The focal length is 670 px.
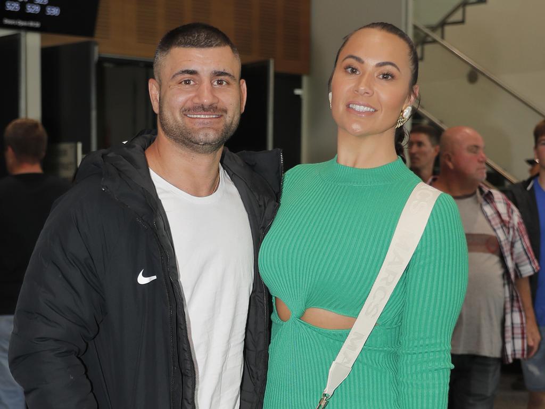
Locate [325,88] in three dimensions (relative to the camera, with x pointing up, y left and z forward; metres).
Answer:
(1.27, -0.58, 7.28)

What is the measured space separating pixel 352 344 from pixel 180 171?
684 millimetres

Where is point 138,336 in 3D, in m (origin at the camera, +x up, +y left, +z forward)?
(-0.33, 0.33, 1.66)

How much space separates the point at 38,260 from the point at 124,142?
18.4 inches

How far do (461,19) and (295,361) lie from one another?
5255mm

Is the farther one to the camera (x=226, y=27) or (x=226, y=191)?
(x=226, y=27)

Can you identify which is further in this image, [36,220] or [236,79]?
[36,220]

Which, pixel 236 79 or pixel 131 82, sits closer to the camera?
pixel 236 79

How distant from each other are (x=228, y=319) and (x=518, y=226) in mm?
2219

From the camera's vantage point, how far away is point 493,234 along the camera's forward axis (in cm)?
352

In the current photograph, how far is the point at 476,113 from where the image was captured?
6180 millimetres

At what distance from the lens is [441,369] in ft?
5.33

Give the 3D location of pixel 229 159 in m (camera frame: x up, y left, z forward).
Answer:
(0.15, 0.14, 2.16)

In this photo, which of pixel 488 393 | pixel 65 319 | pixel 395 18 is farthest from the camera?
pixel 395 18

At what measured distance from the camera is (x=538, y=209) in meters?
3.85

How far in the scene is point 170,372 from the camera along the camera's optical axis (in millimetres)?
1672

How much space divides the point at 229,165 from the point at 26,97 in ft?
12.7

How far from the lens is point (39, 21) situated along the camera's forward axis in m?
5.19

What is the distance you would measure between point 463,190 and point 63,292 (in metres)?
2.62

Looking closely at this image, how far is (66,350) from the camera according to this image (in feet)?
5.23

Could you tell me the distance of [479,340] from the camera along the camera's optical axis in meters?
3.49

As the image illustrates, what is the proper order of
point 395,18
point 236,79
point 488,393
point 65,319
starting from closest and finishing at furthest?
point 65,319
point 236,79
point 488,393
point 395,18

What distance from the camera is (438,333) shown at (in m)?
1.63
